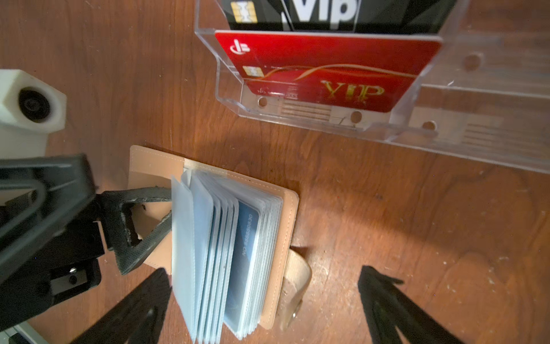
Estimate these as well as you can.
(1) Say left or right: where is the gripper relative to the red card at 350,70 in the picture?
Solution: Left.
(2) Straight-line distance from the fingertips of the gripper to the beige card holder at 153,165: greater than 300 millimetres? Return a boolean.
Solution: False
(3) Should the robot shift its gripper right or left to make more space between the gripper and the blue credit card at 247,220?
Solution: Right.
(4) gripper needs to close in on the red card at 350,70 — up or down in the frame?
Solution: Up.
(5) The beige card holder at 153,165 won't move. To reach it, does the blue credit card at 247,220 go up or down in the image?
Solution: Up.
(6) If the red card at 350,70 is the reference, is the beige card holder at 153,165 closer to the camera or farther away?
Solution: Farther.
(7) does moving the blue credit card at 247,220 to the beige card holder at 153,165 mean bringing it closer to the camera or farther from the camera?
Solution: Farther.
